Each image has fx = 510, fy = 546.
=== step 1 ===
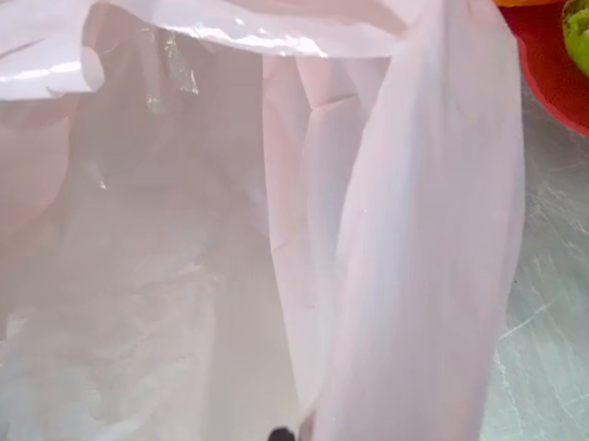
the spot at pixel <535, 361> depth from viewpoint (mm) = 275
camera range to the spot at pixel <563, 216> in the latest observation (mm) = 275
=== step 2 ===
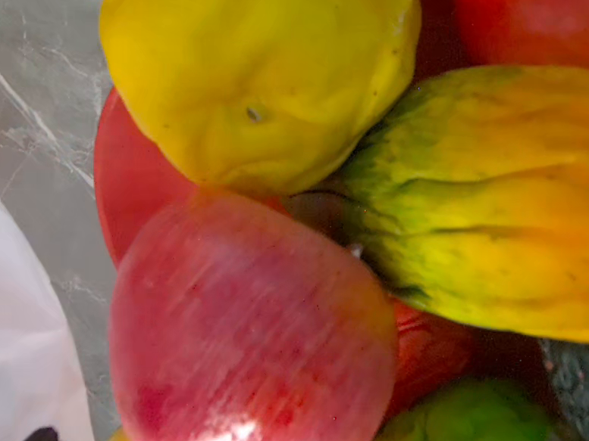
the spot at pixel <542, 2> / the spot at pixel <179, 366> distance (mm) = 92
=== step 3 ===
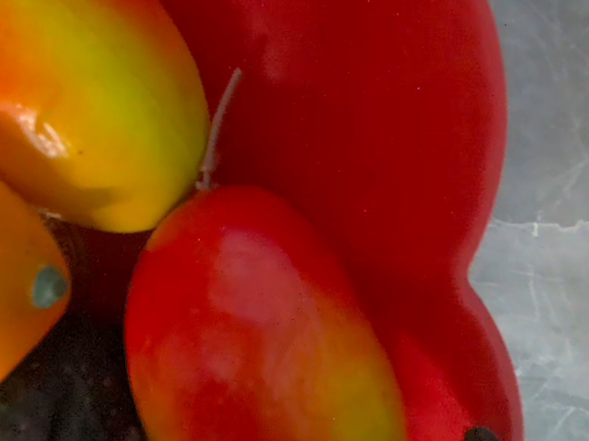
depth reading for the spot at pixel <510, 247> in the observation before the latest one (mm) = 82
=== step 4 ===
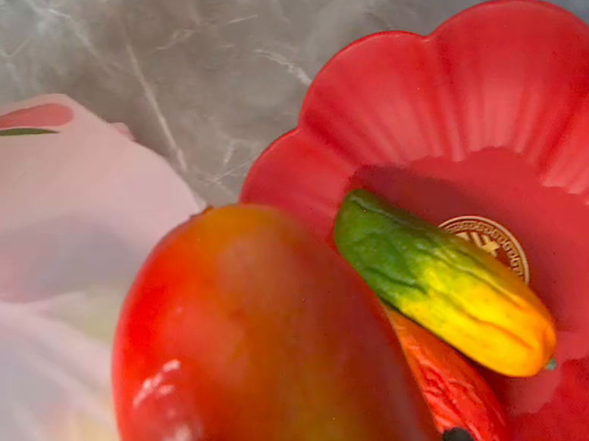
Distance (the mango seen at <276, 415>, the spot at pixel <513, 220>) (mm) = 239
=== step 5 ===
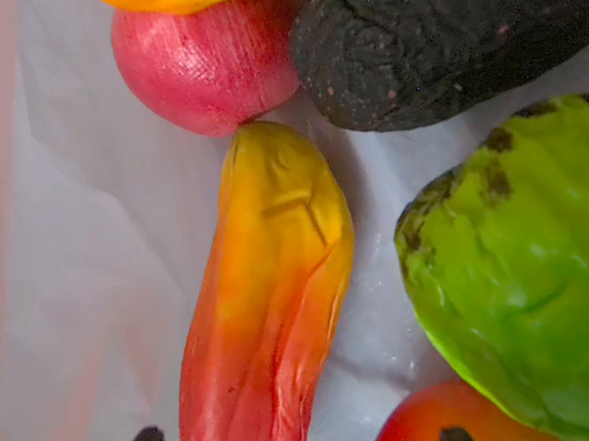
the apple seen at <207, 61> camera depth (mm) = 145
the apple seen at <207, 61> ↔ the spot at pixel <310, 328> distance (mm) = 77
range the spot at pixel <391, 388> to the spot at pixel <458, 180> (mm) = 100
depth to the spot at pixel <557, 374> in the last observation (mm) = 94
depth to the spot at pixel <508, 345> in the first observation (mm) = 281
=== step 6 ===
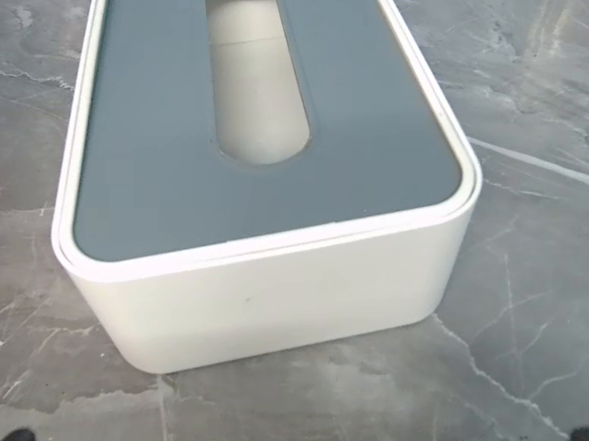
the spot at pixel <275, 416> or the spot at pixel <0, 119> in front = spot at pixel <275, 416>
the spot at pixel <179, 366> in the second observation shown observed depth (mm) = 91
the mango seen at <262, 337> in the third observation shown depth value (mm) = 85
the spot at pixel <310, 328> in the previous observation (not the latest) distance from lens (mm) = 146
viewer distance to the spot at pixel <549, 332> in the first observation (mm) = 272
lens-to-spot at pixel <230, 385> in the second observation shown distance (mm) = 89
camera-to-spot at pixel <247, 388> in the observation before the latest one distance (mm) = 141
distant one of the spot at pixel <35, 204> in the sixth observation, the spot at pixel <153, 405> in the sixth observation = spot at pixel <35, 204> in the sixth observation
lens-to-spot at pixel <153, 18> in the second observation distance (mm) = 95
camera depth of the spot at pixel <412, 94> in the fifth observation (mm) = 119
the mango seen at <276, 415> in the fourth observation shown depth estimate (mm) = 70
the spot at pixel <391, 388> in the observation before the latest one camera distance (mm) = 183
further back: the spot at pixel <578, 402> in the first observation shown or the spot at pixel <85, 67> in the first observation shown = spot at pixel <578, 402> in the first observation shown
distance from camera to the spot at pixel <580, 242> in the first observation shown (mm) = 270
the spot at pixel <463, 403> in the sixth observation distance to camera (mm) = 173
